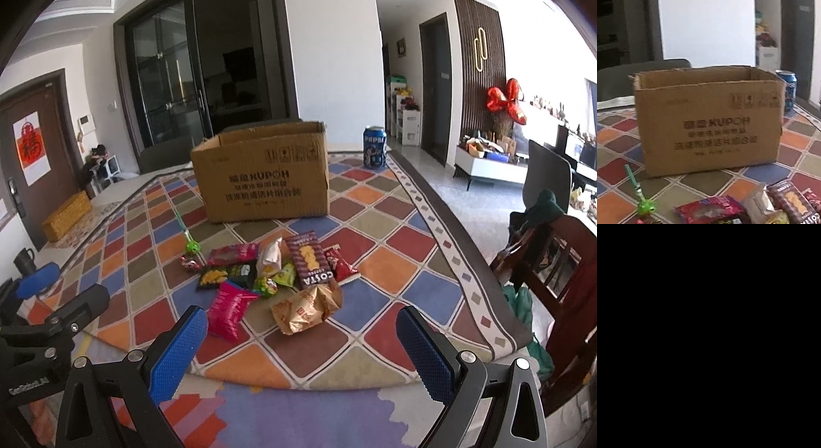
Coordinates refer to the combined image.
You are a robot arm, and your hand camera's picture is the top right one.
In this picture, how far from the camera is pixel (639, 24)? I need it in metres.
1.620
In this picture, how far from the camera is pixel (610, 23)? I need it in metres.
3.261
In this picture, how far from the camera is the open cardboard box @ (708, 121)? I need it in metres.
0.378
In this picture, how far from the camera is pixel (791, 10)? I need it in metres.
3.397
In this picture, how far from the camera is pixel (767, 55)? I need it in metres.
3.738
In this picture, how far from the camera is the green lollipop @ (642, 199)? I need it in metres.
0.310
